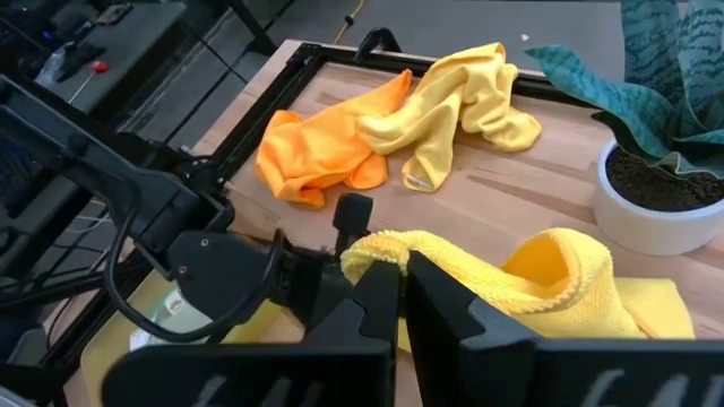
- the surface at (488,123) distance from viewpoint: 45.4 centimetres
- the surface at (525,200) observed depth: 41.6 centimetres
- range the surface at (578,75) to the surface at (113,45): 112.2 centimetres
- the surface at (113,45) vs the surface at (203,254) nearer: the surface at (203,254)
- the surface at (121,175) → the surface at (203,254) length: 10.4 centimetres
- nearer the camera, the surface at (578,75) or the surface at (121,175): the surface at (578,75)
